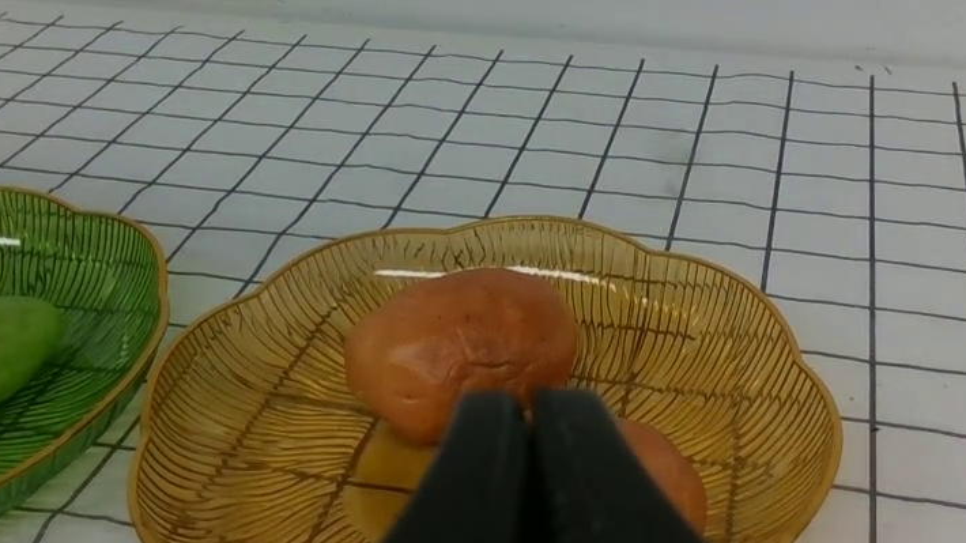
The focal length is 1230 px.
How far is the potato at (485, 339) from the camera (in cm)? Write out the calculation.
Physical span ≈ 9.2 cm
Edge pixels: (353, 391), (568, 307)
Span in pixels = √((568 − 353)² + (391 − 307)²) = 231 px
Distance from the camera = focal length × physical span ÷ span in pixels = 1230 × 9.2 ÷ 231 = 49.0 cm
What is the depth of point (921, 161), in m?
0.687
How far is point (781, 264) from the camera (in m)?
0.602
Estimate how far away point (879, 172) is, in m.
0.680
